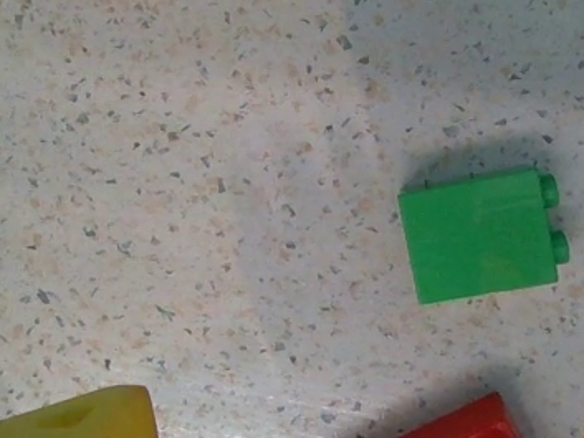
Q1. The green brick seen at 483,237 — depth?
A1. I'd say 17.0 cm.

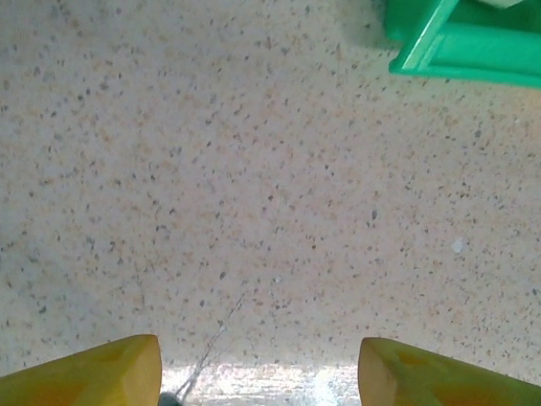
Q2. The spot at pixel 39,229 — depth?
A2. I'd say 19.3 cm.

